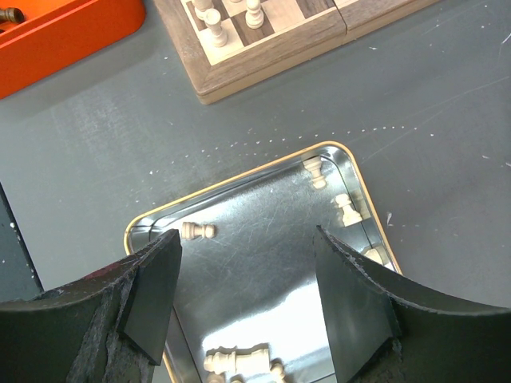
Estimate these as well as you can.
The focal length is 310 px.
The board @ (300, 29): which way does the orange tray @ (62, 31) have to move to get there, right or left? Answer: right
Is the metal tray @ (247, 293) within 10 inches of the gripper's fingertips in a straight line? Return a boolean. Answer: true
